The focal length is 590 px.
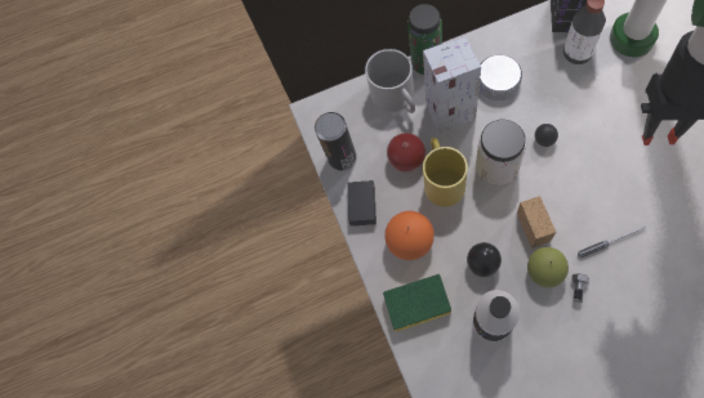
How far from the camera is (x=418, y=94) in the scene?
1130 millimetres

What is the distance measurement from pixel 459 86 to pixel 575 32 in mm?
266

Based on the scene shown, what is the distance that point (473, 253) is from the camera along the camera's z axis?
0.957 m

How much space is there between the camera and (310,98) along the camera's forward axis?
116.0cm

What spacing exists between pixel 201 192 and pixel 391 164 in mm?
1105

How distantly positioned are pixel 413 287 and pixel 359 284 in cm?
86.3

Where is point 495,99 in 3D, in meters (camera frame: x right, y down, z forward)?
(0.273, -0.189, 1.097)

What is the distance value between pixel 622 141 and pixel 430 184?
0.381 meters

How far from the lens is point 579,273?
94.6cm

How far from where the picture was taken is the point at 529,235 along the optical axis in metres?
0.981

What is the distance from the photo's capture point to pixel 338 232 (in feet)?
6.202

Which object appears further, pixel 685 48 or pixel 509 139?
pixel 509 139

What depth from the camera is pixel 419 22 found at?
3.319ft

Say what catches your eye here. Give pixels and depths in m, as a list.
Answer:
- jar [423,32]: 1.014 m
- ball [546,134]: 1.021 m
- mug [444,173]: 1.063 m
- can [499,77]: 1.079 m

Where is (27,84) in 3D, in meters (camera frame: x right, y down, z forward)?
(-1.143, -0.412, 2.253)

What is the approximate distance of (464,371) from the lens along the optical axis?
94.5cm
